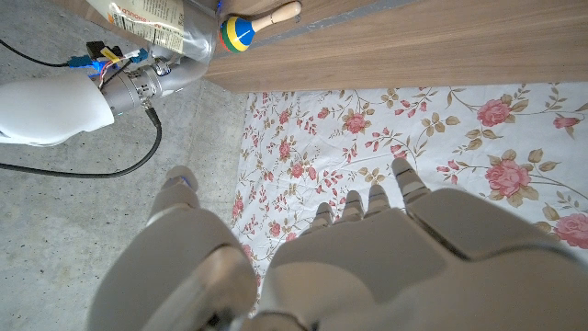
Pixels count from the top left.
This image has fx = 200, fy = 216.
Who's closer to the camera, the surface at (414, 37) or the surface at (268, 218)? the surface at (414, 37)
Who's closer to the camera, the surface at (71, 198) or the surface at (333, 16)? the surface at (333, 16)
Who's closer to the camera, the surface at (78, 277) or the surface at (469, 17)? the surface at (469, 17)
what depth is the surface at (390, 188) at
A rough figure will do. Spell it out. five hundred ten millimetres
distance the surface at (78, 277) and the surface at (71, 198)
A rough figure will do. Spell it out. two hundred sixty-one millimetres
